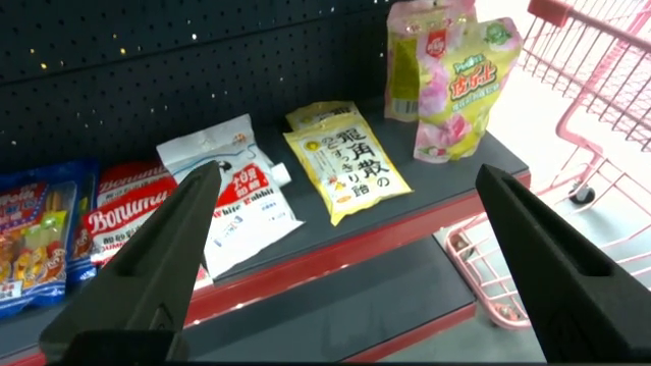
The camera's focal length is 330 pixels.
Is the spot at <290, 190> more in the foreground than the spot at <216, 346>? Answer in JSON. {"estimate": true}
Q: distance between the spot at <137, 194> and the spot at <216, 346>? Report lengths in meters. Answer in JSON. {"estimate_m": 0.432}
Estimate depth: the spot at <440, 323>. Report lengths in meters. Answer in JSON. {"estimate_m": 0.768}
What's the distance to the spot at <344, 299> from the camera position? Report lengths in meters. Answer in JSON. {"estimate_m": 0.775}
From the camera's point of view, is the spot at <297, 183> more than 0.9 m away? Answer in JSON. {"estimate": false}
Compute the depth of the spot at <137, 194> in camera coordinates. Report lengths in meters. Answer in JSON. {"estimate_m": 0.448}
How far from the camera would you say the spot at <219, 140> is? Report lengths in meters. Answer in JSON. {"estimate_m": 0.504}
